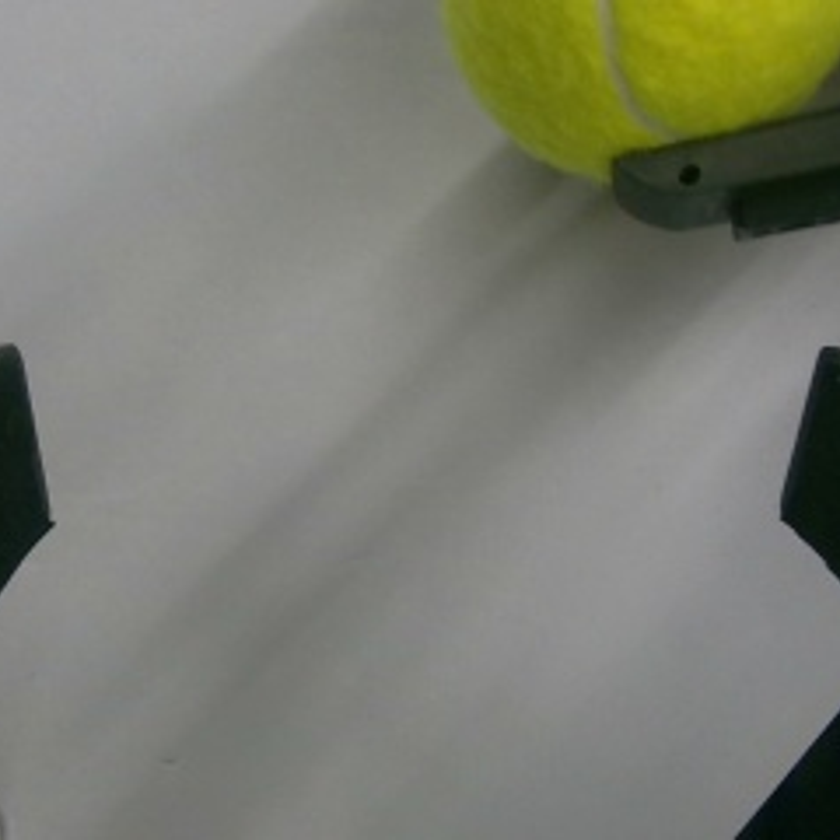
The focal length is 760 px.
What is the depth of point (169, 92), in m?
0.181
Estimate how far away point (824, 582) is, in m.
0.184
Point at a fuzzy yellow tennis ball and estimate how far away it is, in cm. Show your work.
Pixel: (607, 78)
Edge pixels: (474, 89), (813, 89)
Span in the image = 813 - 474 = 339 px
Real span ≈ 5.1 cm
Depth = focal length × real span / span in the image = 760 × 5.1 / 339 = 11.4 cm
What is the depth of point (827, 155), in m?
0.108
